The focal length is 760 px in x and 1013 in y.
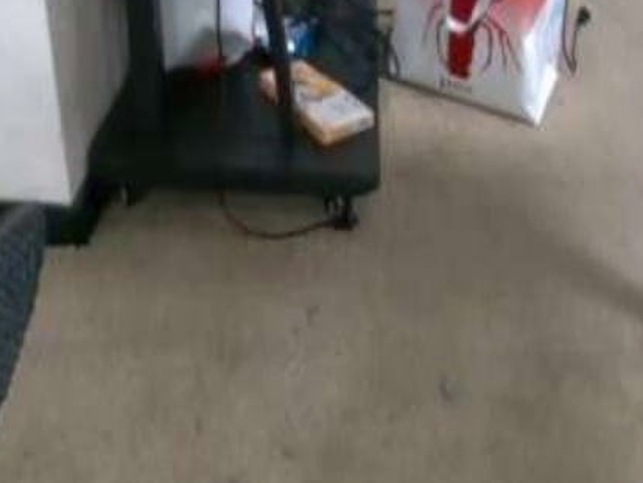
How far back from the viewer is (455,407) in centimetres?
86.7

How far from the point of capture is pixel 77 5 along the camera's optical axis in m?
0.994

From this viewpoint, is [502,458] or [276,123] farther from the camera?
[276,123]

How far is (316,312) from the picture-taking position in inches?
38.05

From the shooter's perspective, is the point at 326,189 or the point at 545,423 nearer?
the point at 545,423

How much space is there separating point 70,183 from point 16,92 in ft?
0.384

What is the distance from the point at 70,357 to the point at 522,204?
2.209 feet

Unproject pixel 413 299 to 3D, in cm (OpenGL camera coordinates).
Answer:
(11.8, -5.6, -99.5)

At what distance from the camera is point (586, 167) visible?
4.059ft

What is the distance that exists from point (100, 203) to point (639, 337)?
741 mm

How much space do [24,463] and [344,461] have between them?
0.337m

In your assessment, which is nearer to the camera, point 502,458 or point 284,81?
point 502,458

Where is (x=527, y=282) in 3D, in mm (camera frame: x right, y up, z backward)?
(273, -41, -1025)

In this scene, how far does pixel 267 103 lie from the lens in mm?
1177

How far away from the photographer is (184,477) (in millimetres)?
782

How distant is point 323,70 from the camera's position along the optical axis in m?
1.248

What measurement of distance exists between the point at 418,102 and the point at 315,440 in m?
0.677

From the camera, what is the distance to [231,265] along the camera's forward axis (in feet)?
3.356

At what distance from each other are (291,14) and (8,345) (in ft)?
4.361

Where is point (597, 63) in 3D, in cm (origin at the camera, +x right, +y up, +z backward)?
(55.2, 27.0, -152.8)

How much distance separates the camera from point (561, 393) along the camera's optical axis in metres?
0.884
